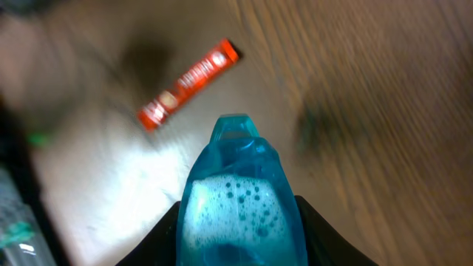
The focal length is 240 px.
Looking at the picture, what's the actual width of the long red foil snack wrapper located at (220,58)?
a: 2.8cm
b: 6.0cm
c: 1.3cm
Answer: a: 2.8cm
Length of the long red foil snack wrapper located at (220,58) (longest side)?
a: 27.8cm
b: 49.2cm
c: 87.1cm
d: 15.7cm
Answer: d: 15.7cm
